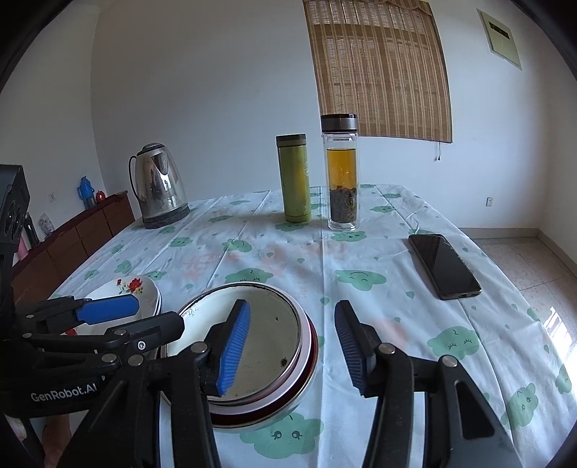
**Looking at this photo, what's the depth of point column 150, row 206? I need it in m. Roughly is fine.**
0.55m

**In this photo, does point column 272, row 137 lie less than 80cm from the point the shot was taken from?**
no

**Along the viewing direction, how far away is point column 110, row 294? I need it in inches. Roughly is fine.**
10in

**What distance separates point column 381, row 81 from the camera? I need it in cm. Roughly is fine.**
128cm

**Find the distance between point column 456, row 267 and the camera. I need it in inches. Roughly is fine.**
10in

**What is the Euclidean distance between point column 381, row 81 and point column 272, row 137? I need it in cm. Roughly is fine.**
102cm

